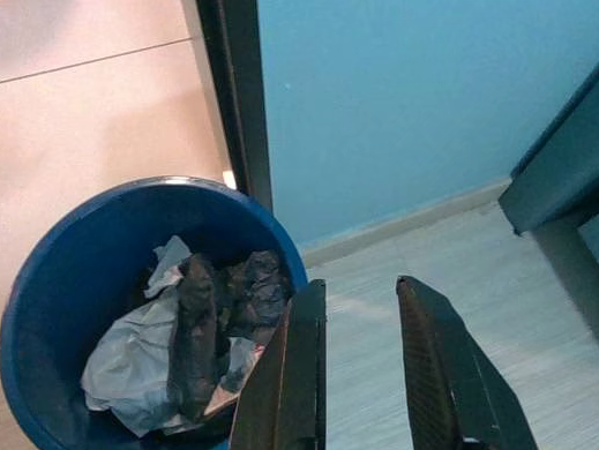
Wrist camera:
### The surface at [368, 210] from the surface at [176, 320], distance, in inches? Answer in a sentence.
In the real scene, the surface at [368, 210] and the surface at [176, 320] are separated by 12 inches, point to point.

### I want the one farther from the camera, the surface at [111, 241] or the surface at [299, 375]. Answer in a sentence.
Of the surface at [111, 241] and the surface at [299, 375], the one farther from the camera is the surface at [111, 241].

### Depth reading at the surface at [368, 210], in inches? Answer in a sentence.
From the viewpoint of this photo, the surface at [368, 210] is 27 inches away.

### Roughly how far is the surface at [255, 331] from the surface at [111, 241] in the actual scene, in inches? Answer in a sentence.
Taking depth into account, the surface at [255, 331] and the surface at [111, 241] are 8 inches apart.

